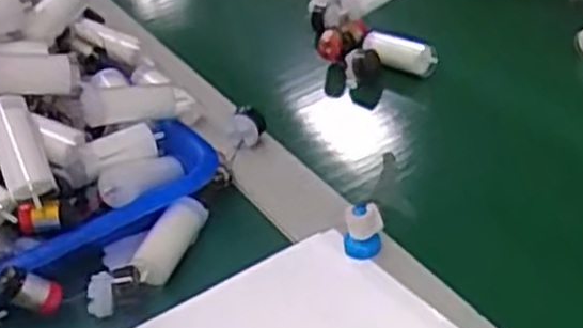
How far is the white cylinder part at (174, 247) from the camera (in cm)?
43.4
